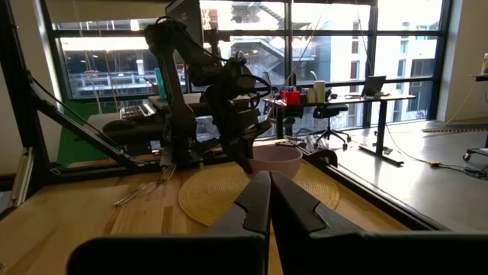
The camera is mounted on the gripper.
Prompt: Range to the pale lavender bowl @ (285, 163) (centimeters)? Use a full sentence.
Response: Relative to the camera, the pale lavender bowl sits at a depth of 52.5 centimetres.

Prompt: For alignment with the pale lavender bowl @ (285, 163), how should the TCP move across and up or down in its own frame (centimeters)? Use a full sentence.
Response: The alignment correction needed for the pale lavender bowl @ (285, 163) in the end effector's frame is 6.7 centimetres to the right and 17.9 centimetres down.

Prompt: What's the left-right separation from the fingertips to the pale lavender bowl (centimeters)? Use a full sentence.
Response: Measured left/right from the fingertips, the pale lavender bowl sits 6.7 centimetres to the right.

